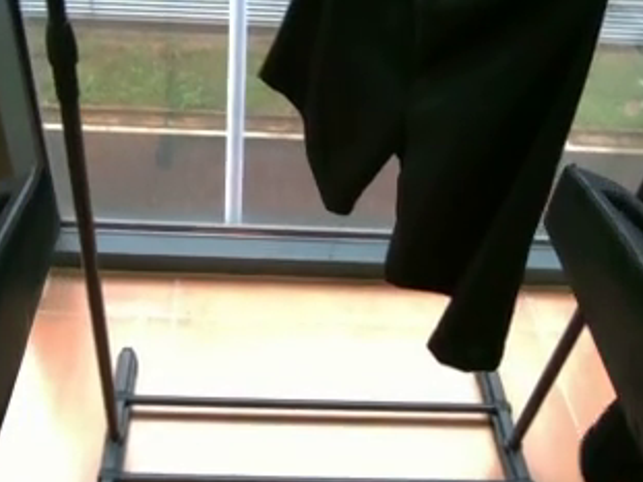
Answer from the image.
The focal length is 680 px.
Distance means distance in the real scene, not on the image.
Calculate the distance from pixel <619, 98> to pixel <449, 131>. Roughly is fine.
3ft

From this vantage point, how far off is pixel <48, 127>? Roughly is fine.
4ft

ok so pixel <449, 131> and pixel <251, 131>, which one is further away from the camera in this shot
pixel <251, 131>

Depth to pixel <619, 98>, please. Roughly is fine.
5ft

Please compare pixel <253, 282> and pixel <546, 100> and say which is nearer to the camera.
pixel <546, 100>

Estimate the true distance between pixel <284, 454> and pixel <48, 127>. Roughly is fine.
3ft

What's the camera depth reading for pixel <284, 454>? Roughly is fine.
4ft

